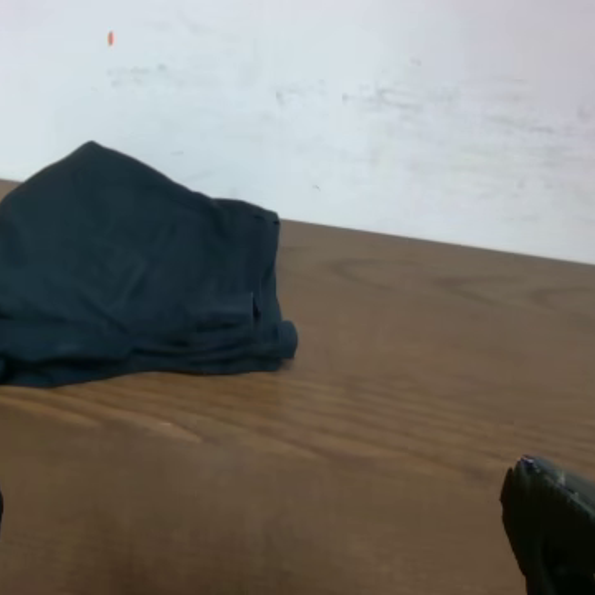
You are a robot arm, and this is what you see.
Input: how far from the navy garment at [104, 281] are the gripper tips right now
Answer in centimetres.
Output: 33 centimetres
